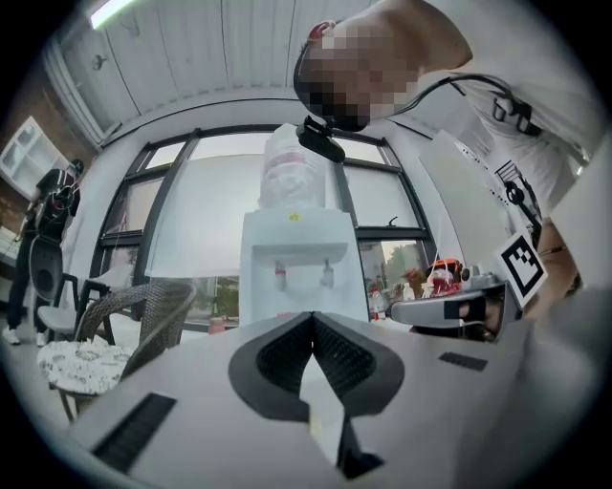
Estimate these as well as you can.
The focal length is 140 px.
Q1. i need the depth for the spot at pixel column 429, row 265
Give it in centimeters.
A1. Around 118.8cm

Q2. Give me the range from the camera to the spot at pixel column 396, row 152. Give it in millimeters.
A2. Around 1573mm

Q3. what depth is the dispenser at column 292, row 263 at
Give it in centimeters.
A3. Around 36.3cm

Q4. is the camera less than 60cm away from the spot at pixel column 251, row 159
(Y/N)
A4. N

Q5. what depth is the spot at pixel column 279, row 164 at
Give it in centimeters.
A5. Around 49.3cm

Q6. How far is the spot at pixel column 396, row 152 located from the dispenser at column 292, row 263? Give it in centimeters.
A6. Around 213.6cm

